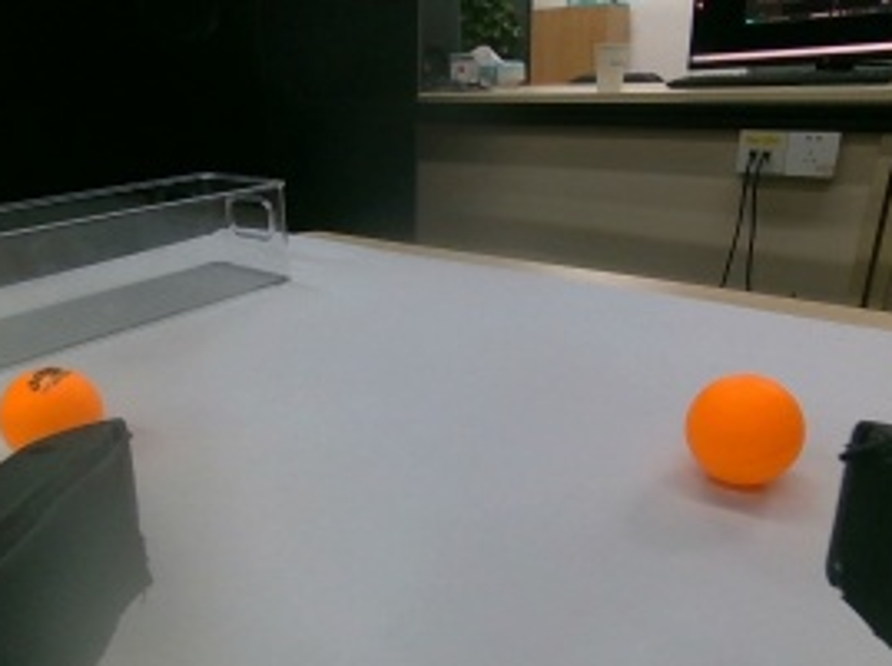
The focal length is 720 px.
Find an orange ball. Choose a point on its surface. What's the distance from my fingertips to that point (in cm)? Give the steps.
Where the fingertips would meet: at (473, 438), depth ≈ 11.2 cm
Orange ball: at (747, 429), depth ≈ 24.6 cm
Ahead = object depth - fingertip depth = 24.6 - 11.2 = 13.4 cm
Right of the fingertips ≈ 10.5 cm
Down from the fingertips ≈ 0.5 cm
Total distance = √(ahead² + right² + down²) = √(13.4² + 10.5² + 0.5²) = 17.0 cm
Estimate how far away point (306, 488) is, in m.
0.279
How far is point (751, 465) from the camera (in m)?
0.249
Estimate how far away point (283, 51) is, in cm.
109.7
